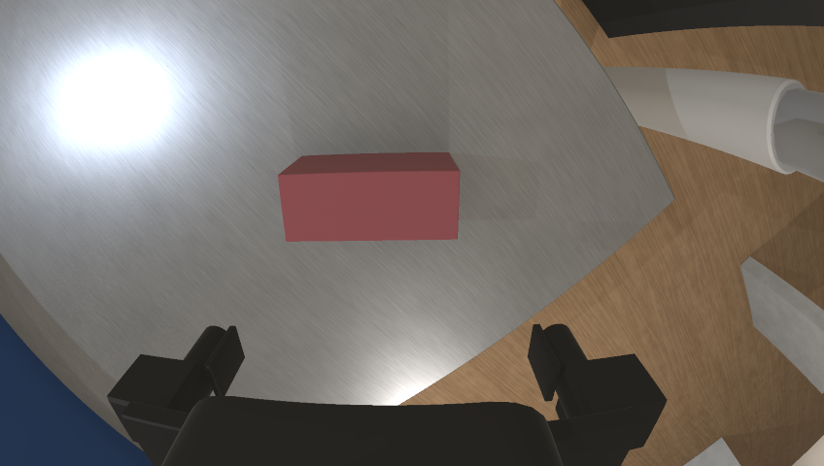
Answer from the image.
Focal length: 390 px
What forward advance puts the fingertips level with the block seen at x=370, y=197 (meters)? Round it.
0.10
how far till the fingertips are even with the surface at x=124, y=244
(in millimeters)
156
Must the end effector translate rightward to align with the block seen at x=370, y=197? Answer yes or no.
no
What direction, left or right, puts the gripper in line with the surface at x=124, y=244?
left
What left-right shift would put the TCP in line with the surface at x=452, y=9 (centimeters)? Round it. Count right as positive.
4
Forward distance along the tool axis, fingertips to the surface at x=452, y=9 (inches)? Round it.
6
